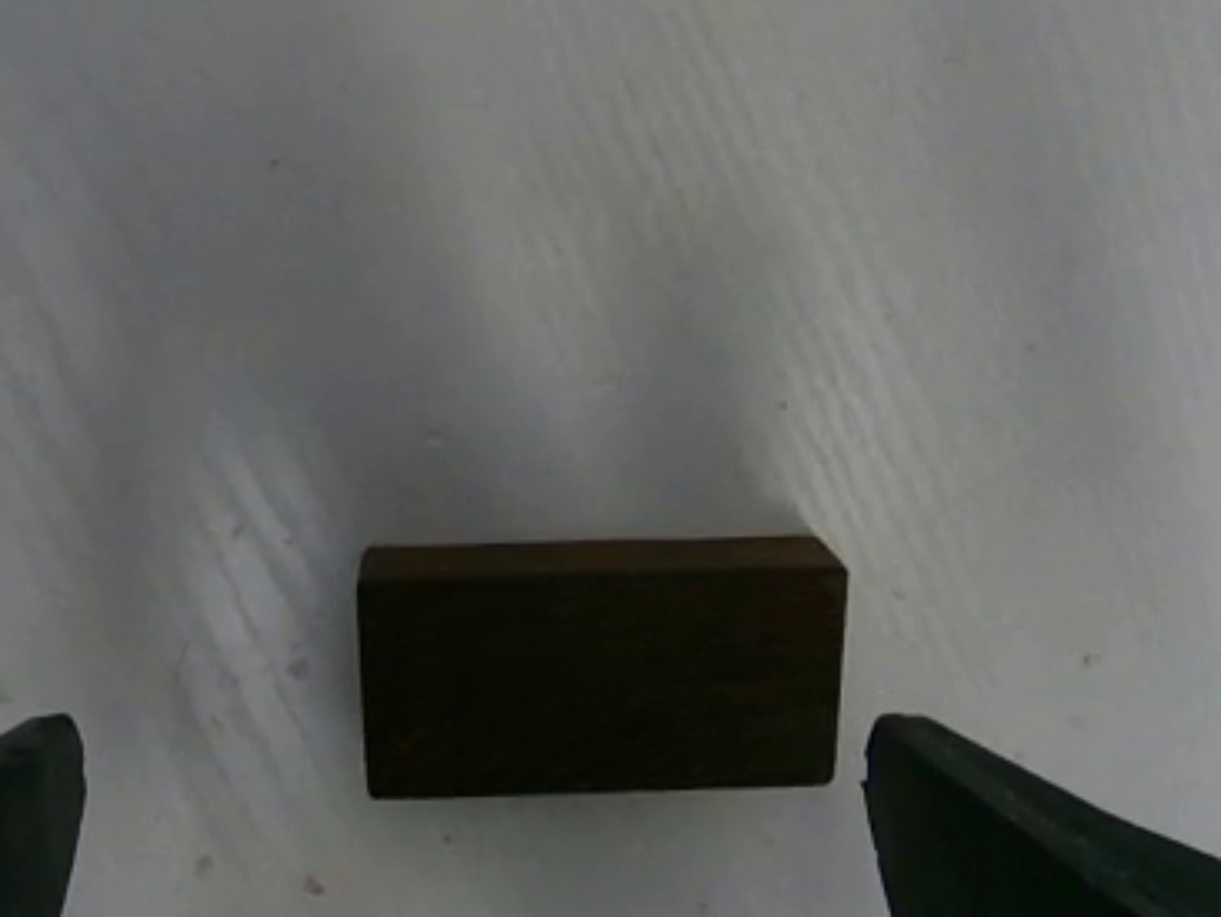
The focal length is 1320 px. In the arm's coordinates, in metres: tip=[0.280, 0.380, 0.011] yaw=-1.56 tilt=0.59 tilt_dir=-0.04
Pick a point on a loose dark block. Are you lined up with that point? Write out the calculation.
Loose dark block: at (602, 665)
Where the gripper would land: (479, 676)
Error right in the picture ≈ 0.015 m
Error up in the picture ≈ 0.002 m
Picture right, in the arm's axes = (cos(yaw), sin(yaw)) = (cos(-1.56), sin(-1.56)) = (0.011, -1.000)
Picture up, in the arm's axes = (-sin(yaw), cos(yaw)) = (1.000, 0.011)
Move = error right × picture right + error up × picture up = 0.015 × (0.011, -1.000) + 0.002 × (1.000, 0.011) = (0.002, -0.015) m
Goal = tip + move = (0.280, 0.380) + (0.002, -0.015) = (0.282, 0.365) m
Distance to move = √(0.002² + (-0.015)²) = 0.015 m
Lined up (within 0.02 m)? 0.015 < 0.02, so yes
